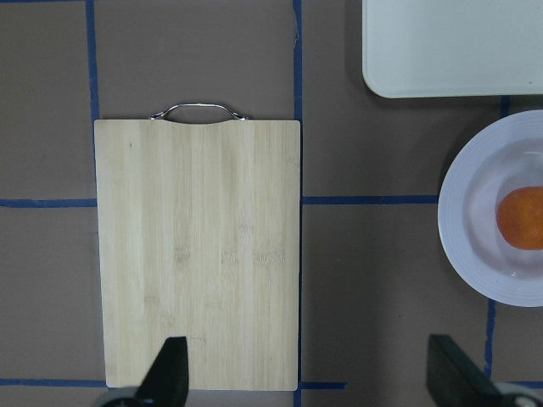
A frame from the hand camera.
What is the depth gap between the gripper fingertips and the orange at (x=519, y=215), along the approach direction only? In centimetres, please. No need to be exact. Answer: around 27 cm
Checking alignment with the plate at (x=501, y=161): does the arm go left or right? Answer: right
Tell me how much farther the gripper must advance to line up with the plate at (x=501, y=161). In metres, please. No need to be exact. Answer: around 0.30 m
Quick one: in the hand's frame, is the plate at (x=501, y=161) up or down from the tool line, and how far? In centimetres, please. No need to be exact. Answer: 7 cm up
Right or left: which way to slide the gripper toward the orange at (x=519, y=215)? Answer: right
